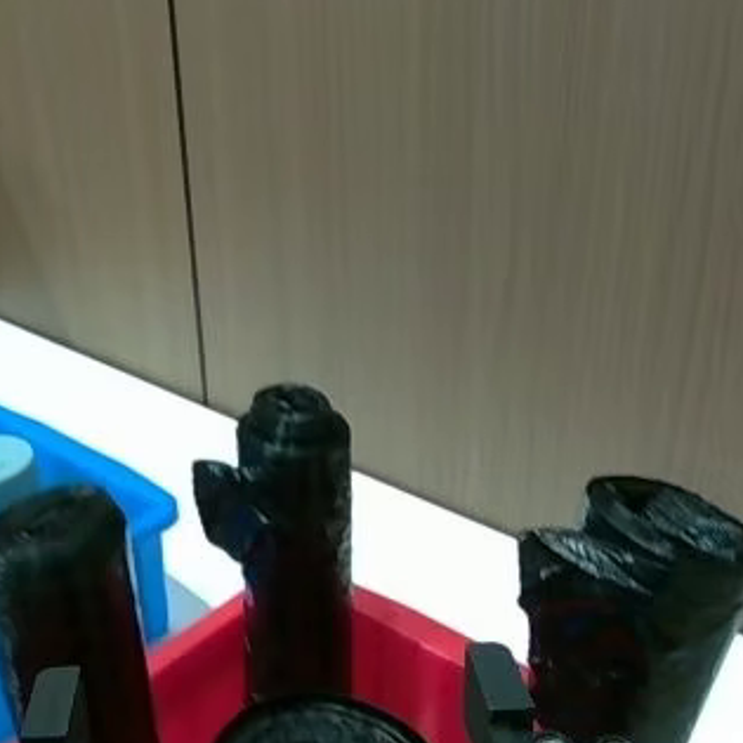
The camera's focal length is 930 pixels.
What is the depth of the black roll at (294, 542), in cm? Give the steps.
Physical size ≈ 4.7 cm
Endpoints: (213, 542), (347, 542)
Size in the image = 347 − 213 = 134 px
Depth = focal length × physical size ÷ size in the image = 930 × 4.7 ÷ 134 = 32.6 cm
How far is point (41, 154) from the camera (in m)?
0.708
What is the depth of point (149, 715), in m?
0.271
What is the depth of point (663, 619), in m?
0.226
